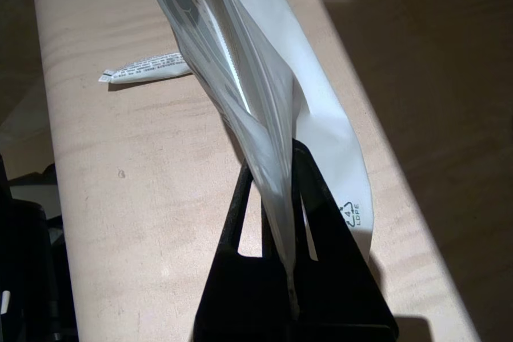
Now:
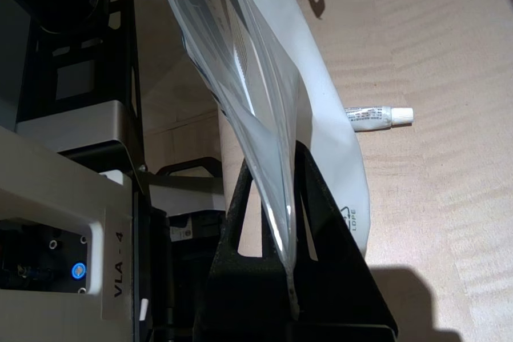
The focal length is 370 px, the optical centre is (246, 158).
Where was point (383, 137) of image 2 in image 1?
[193, 81]
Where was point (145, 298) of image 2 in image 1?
[6, 291]
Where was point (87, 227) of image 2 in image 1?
out of view
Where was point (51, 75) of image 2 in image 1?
out of view
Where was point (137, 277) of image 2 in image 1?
out of view
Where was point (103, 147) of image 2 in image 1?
out of view
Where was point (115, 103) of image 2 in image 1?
out of view
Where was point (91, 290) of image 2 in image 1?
out of view
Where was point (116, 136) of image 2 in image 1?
out of view
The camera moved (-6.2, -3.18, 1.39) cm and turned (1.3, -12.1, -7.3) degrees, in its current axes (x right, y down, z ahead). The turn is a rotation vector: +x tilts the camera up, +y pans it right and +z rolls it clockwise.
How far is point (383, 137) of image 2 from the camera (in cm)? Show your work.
Match in image 1: (193, 81)
Lens distortion: small
Corrected for the turn = (193, 81) rotated by (-1.3, 12.1, 7.3) degrees = (281, 89)
Shift in x = 281 - 383 = -102 px
Pixels from centre = 281 - 246 = 35 px
Depth = (focal length * move right - pixels from centre * move ahead) / shift = (370 * (-6.2) - 35 * 1.39) / (-102) = (-2294 - 48.65) / (-102) = -2342.65 / (-102) = 23.0 cm
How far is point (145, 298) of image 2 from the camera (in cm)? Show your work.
Match in image 1: (6, 291)
Lens distortion: small
Corrected for the turn = (6, 291) rotated by (-1.3, 12.1, 7.3) degrees = (90, 262)
Shift in x = 90 - 145 = -55 px
Pixels from centre = 90 - 246 = -156 px
Depth = (focal length * move right - pixels from centre * move ahead) / shift = (370 * (-6.2) - (-156) * 1.39) / (-55) = (-2294 - (-216.84)) / (-55) = -2077.16 / (-55) = 37.8 cm
